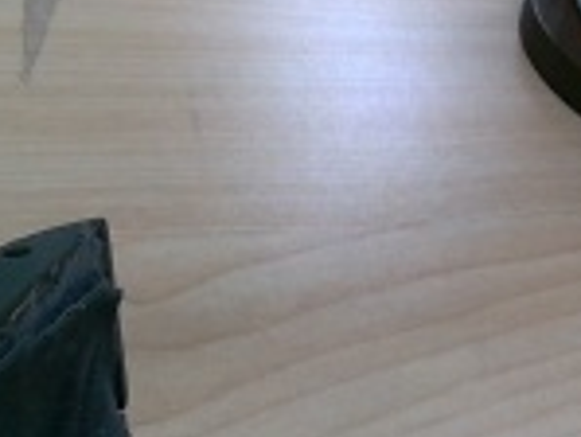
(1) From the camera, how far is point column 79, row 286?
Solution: Roughly 8.8 centimeters from the viewpoint.
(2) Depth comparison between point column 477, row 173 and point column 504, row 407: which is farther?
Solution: Point column 477, row 173 is further.
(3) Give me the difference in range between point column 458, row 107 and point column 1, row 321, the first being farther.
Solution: Just about 12.9 centimeters.
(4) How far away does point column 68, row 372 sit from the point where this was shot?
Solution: Maybe 8.4 centimeters.
